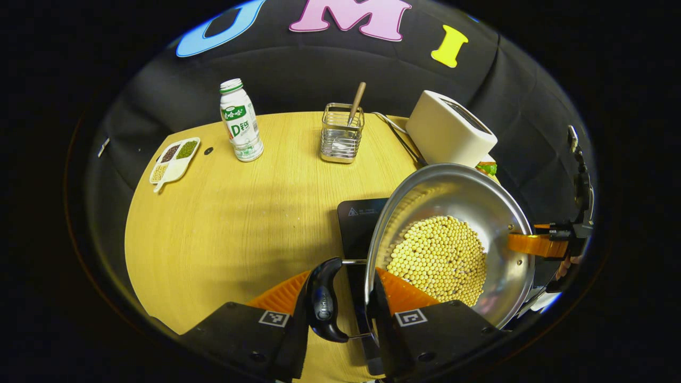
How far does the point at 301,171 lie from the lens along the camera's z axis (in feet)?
1.040

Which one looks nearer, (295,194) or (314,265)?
(314,265)

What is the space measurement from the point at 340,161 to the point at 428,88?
521 millimetres

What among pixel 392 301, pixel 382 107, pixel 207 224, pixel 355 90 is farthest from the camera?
pixel 382 107

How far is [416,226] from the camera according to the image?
200mm

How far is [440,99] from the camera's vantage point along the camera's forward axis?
0.303 m

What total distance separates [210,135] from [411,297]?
22.65 inches

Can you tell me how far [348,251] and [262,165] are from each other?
0.840ft

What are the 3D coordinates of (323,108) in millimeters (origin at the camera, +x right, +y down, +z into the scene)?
(-56, -329, 507)

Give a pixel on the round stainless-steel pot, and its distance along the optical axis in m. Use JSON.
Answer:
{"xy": [451, 239], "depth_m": 0.193}

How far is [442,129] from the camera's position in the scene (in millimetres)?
293

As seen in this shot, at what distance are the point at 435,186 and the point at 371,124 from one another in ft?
1.155

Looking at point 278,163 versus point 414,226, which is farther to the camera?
point 278,163

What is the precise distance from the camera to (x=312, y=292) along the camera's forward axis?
95mm

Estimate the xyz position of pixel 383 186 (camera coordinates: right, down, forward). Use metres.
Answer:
(0.082, -0.018, 0.317)

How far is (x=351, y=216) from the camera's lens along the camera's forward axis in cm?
21.2

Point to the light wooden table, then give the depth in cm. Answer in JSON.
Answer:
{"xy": [234, 213], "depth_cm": 25.0}

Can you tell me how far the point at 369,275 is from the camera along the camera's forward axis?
105 millimetres

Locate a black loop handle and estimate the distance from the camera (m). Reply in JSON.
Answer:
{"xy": [322, 300], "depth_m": 0.090}

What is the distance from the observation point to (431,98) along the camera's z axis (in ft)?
0.983
